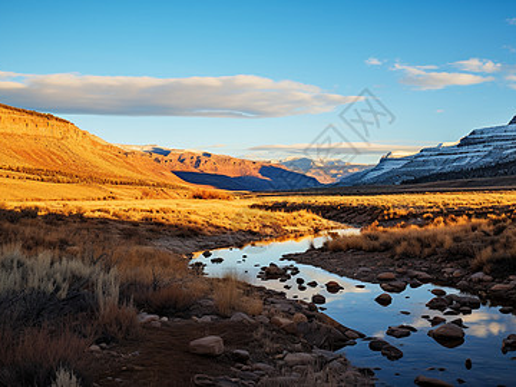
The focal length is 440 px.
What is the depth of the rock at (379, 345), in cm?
853.1
